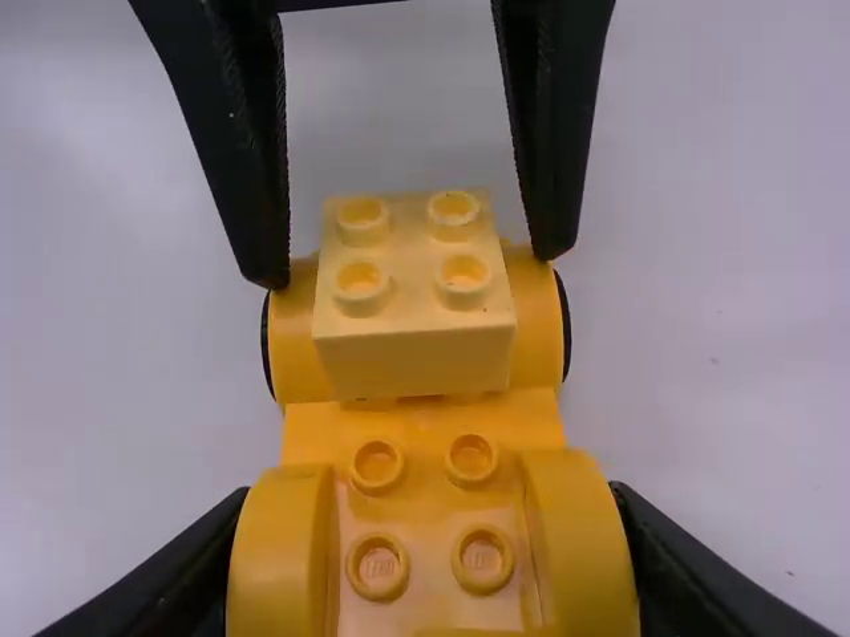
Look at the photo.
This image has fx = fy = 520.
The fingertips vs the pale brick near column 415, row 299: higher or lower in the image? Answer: Lower.
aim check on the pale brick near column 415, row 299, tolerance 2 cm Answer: No.
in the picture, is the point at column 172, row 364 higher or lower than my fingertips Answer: Higher.
